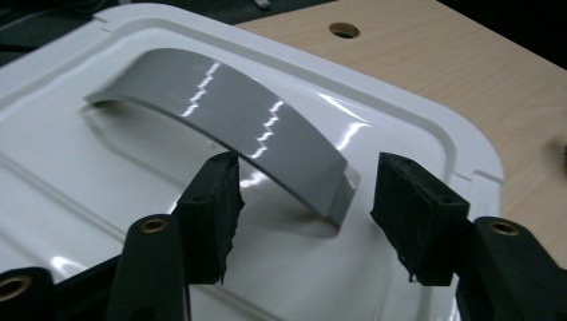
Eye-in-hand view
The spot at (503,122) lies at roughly 361 mm from the camera.
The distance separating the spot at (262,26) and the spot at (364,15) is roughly 183 mm.
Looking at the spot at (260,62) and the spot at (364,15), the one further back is the spot at (364,15).
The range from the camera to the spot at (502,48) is 471 mm.
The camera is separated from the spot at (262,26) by 443 mm.
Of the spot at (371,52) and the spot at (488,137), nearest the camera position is the spot at (488,137).
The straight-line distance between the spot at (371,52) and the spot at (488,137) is 193 mm.
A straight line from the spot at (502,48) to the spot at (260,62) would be 431 mm long.
